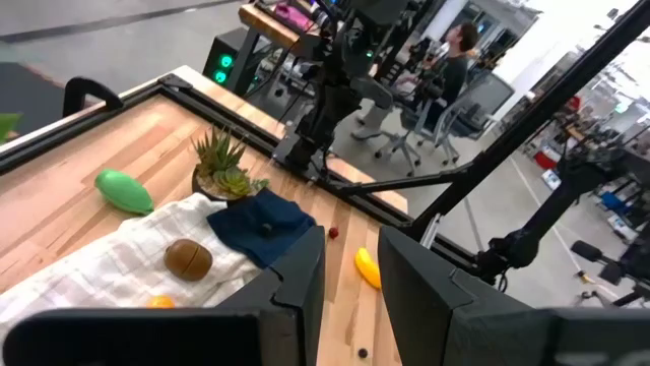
The Euclidean distance from the gripper fingertips to the brown ball is 42 centimeters.
Relative to the end effector, the white cloth at pixel (112, 275) falls on the left.
The approach-axis offset between the TCP and the white cloth at pixel (112, 275) is 26 centimeters.
Aligning the fingers with the white cloth at pixel (112, 275), as seen in the wrist camera, takes a vertical move of 19 centimeters down.
